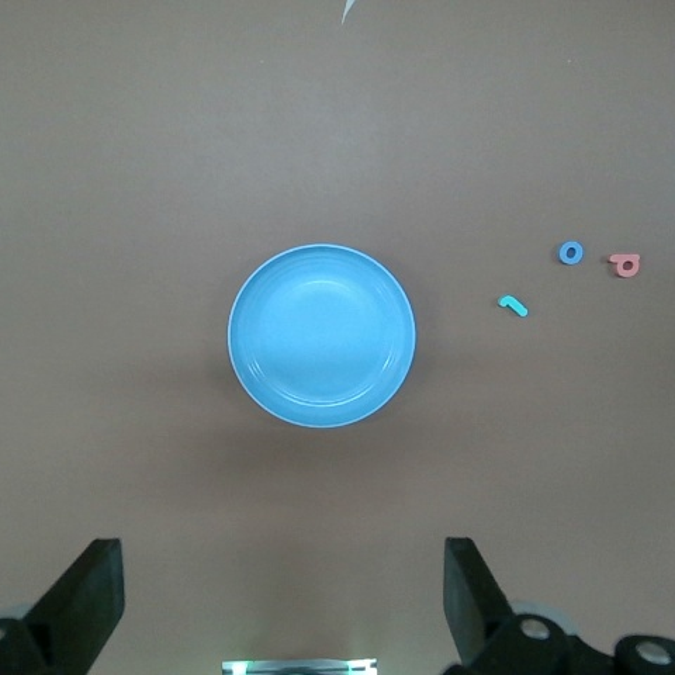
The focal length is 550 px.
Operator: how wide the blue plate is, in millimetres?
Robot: Approximately 197 millimetres.
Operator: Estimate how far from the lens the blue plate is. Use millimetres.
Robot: Approximately 590 millimetres.
